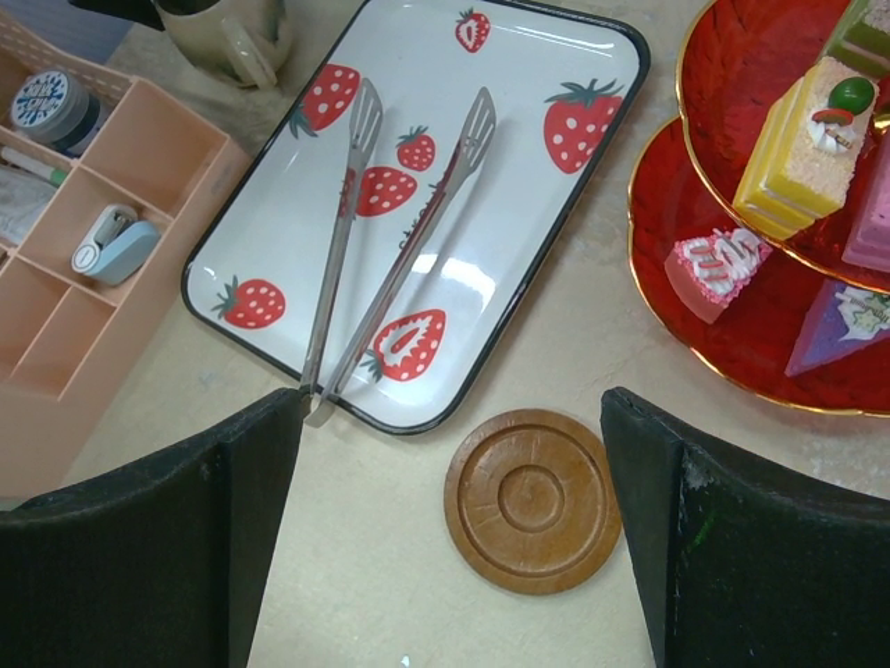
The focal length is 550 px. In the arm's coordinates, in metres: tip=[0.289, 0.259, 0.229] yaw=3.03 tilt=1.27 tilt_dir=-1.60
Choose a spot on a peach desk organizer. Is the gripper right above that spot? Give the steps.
Peach desk organizer: pixel (75, 333)
Going straight down, the gripper lands at: (539, 482)
Gap right in the image ≈ -0.351 m
Gap up in the image ≈ 0.121 m
Image right, in the arm's axes = (cos(yaw), sin(yaw)) = (cos(3.03), sin(3.03)) = (-0.994, 0.111)
Image up, in the arm's axes = (-sin(yaw), cos(yaw)) = (-0.111, -0.994)
Move = gap right × image right + gap up × image up = -0.351 × (-0.994, 0.111) + 0.121 × (-0.111, -0.994) = (0.335, -0.159) m
New position = tip + move = (0.289, 0.259) + (0.335, -0.159) = (0.624, 0.100) m
Distance to move = √(0.335² + (-0.159)²) = 0.371 m
Lined up (within 0.02 m)? 0.371 ≥ 0.02, so no
